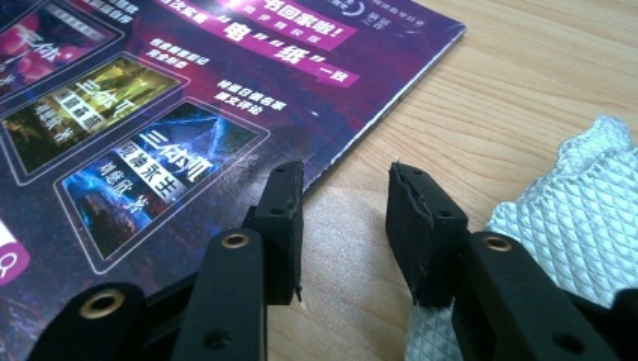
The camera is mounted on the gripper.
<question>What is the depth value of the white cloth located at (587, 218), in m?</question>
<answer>Depth: 0.090 m.</answer>
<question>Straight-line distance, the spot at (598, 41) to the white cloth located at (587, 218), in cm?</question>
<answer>~14.0 cm</answer>
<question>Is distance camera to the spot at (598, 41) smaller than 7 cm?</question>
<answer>no</answer>
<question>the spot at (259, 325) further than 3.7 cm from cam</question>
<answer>yes</answer>
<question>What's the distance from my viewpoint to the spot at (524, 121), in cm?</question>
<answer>13.9 cm or so.</answer>
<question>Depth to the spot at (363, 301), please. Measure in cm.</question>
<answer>9.6 cm or so.</answer>
